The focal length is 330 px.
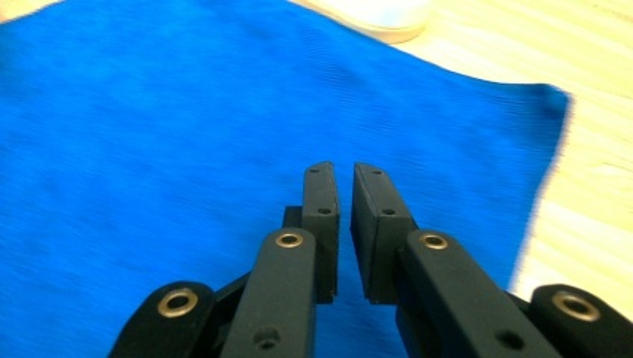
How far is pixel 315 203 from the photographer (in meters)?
0.083

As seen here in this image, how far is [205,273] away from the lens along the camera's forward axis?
11.1 centimetres

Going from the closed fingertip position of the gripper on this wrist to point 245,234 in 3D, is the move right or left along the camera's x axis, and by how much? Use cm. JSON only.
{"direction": "left", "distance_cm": 3.6}

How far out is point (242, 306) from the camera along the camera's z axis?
5.4cm

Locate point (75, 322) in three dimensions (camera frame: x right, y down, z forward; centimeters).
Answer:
(-7.2, 4.3, 9.6)

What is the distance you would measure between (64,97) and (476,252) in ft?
0.697

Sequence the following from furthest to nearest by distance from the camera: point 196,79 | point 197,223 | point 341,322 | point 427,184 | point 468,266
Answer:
point 196,79, point 427,184, point 197,223, point 341,322, point 468,266

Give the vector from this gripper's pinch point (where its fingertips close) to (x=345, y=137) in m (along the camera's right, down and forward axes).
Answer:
(0.006, -0.027, 0.052)

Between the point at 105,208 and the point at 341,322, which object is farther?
the point at 105,208

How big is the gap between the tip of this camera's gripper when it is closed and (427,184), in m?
0.056

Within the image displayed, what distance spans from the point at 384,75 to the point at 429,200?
0.084 meters

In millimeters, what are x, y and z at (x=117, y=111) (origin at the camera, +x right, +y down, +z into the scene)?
(-104, -35, 168)

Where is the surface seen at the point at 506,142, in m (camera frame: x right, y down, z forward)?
(0.099, -0.019, 0.168)

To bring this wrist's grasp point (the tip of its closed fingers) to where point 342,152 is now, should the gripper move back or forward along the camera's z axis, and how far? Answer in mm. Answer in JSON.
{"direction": "forward", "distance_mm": 48}

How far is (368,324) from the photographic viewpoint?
0.105 metres

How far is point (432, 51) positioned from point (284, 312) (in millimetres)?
204

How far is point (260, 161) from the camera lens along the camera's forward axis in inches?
6.08

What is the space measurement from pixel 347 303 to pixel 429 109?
0.382 feet

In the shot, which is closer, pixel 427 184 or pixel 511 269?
pixel 511 269

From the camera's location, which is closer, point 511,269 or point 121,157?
point 511,269

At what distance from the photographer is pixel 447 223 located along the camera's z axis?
13.1 cm

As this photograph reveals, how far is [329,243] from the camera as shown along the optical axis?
80 mm

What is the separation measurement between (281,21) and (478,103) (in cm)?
12.8

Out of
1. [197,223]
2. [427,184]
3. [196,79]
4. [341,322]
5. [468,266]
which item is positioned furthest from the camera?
[196,79]

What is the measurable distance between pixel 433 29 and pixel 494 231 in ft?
0.502

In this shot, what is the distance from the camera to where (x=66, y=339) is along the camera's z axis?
9.8 cm

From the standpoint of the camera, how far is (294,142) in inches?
6.41
